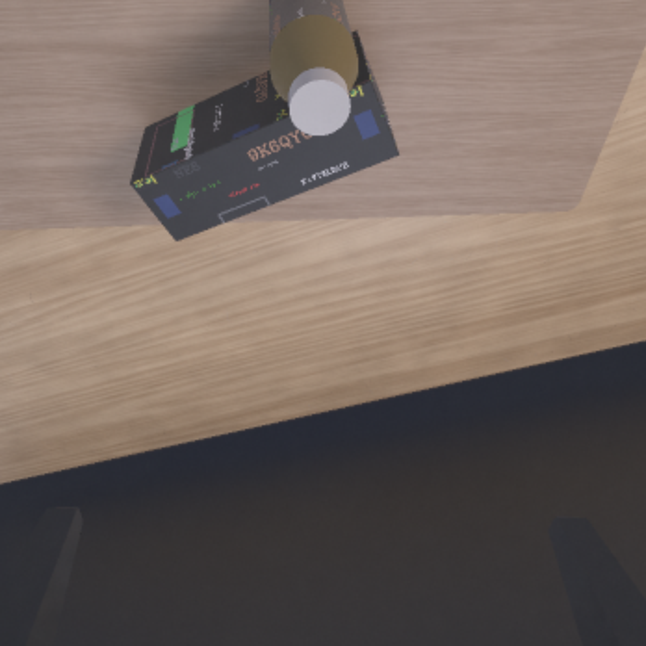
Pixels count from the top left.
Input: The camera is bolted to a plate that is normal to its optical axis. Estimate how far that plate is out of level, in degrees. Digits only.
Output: 50
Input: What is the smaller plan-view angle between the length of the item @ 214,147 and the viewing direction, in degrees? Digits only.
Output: 72
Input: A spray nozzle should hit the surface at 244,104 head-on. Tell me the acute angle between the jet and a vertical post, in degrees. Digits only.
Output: 90
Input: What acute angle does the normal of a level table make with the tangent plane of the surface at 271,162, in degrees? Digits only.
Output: 90
